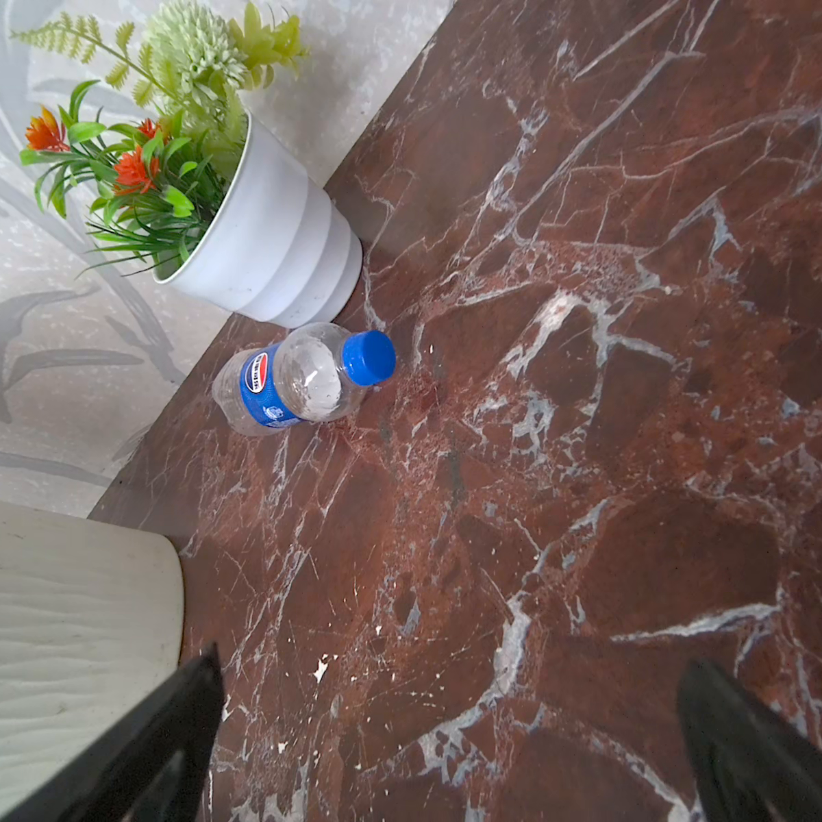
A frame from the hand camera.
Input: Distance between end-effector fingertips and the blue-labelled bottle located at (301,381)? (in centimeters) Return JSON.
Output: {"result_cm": 22.8}
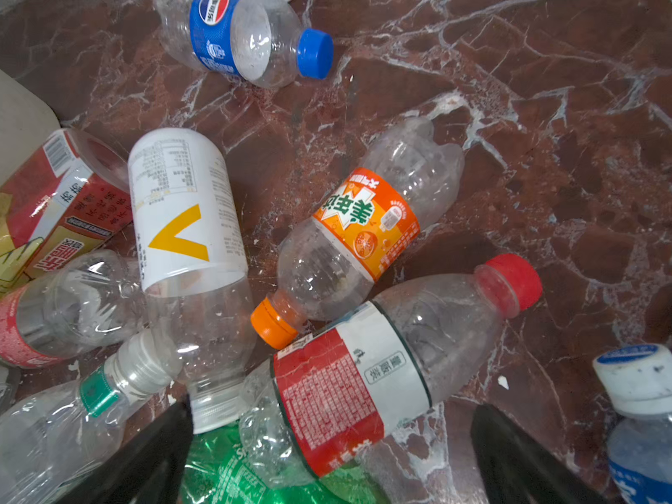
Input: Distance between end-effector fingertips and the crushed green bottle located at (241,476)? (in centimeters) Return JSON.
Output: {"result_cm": 9.8}
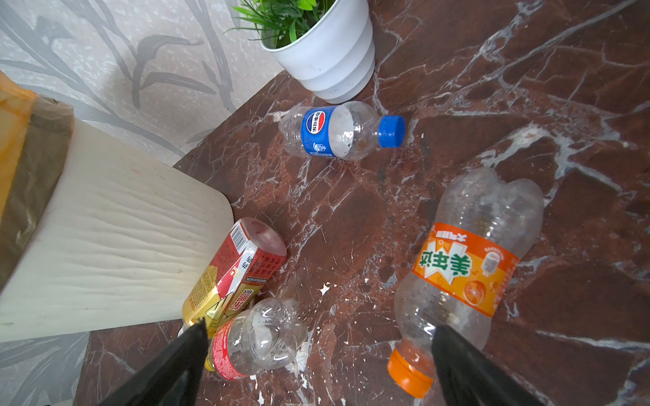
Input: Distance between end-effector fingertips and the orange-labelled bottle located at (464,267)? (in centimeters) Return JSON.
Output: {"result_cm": 11.2}
